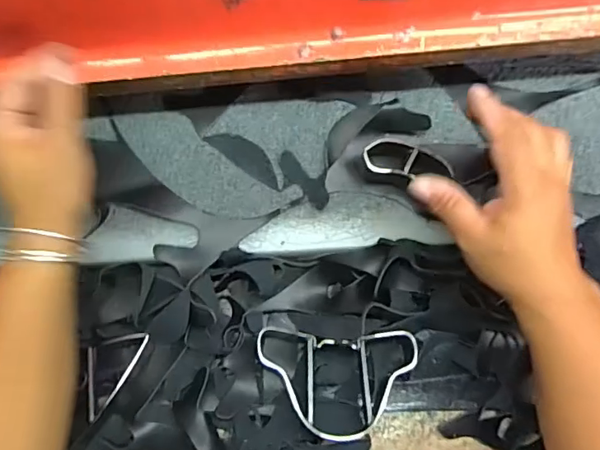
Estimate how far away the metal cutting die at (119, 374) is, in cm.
45.6
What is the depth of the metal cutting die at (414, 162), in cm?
44.3
